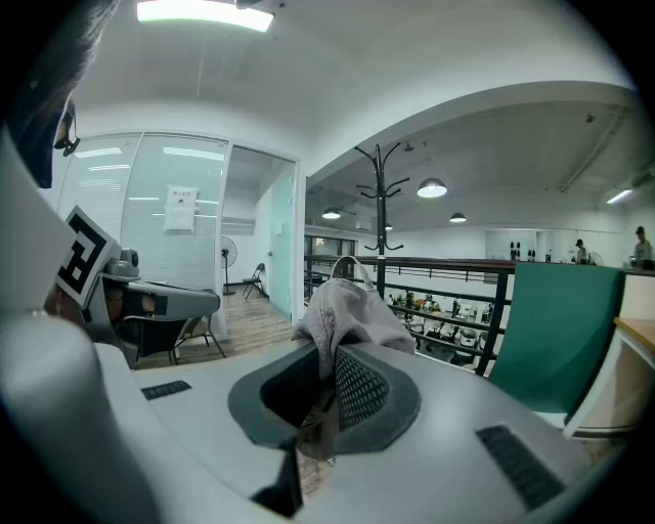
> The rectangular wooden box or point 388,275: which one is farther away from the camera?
Not visible.
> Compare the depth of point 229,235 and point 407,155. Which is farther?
Point 229,235.
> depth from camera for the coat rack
Approx. 0.90 m.
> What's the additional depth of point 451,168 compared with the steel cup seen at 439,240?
Not in this picture.
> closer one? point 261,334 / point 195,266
Point 195,266.
